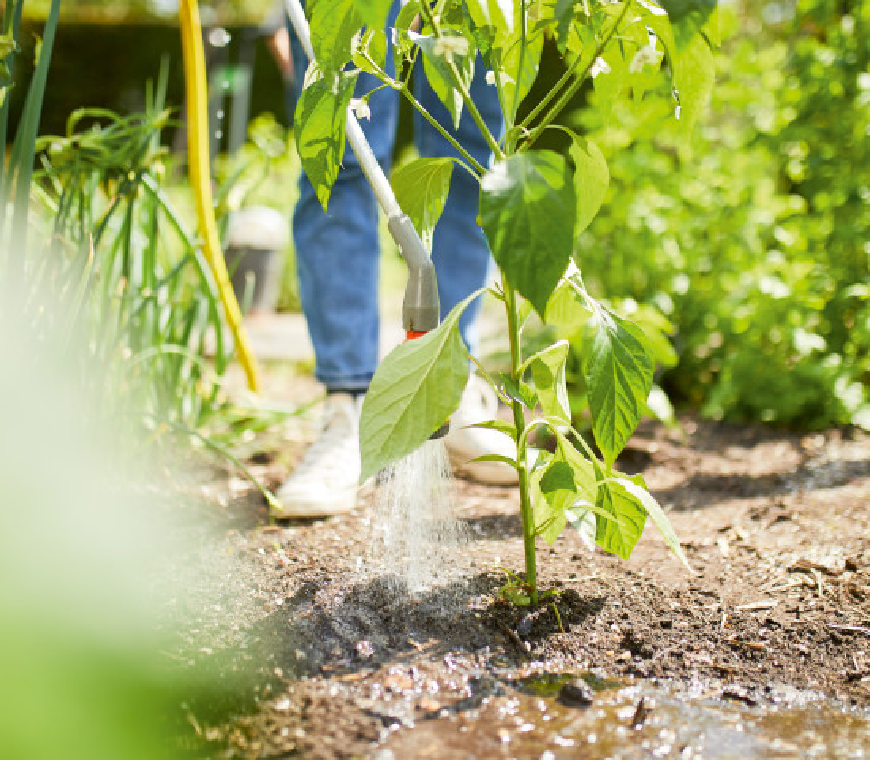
Question: How long would a straight line from the blue jeans at column 356, row 231 to the green leaf at column 413, row 393 be in meters? No need to be exact.
Answer: Approximately 0.7 m.

Question: So how far away from us is the blue jeans in this picture in meters? No need to be exact.
Answer: Approximately 1.9 m.

Question: What's the range from the camera to the green leaf at column 413, row 393 in meters? No need to be exact.
Answer: Approximately 1.2 m.

Question: Is it more than 0.9 m from the camera to the plant stem at column 521, row 444? Answer yes or no.
Answer: Yes.

Question: Say which is nearer to the lens: the surface at column 184, row 401 or the surface at column 421, row 597.
Answer: The surface at column 421, row 597.

Question: So how far away from us is the white sneaker at column 326, row 466 in this picture in meters? No need to be exact.
Answer: Approximately 1.8 m.

Question: Which is nearer to us in this shot, the surface at column 344, row 198 or the surface at column 772, row 371?
Answer: The surface at column 344, row 198.

Question: Distance, the surface at column 421, row 597 to the surface at column 772, row 371 in meters? No need to be exact.
Answer: Approximately 1.0 m.

